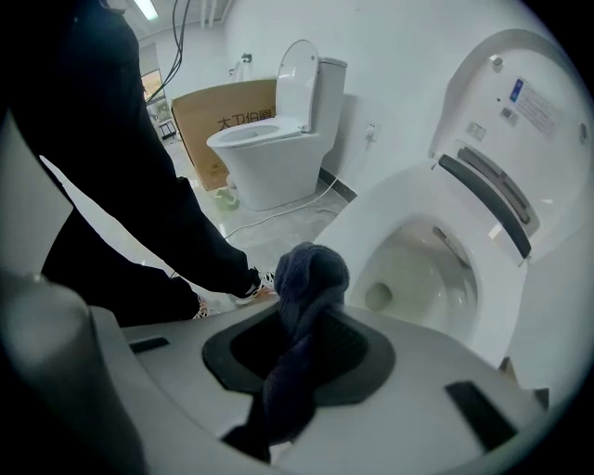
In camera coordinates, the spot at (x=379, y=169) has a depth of 0.608 m.
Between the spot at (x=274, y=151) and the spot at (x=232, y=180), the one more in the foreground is the spot at (x=274, y=151).
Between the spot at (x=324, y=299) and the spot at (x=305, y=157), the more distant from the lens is the spot at (x=305, y=157).
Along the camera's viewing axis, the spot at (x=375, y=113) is 0.476 m out.
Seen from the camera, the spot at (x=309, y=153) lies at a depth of 0.645 m.
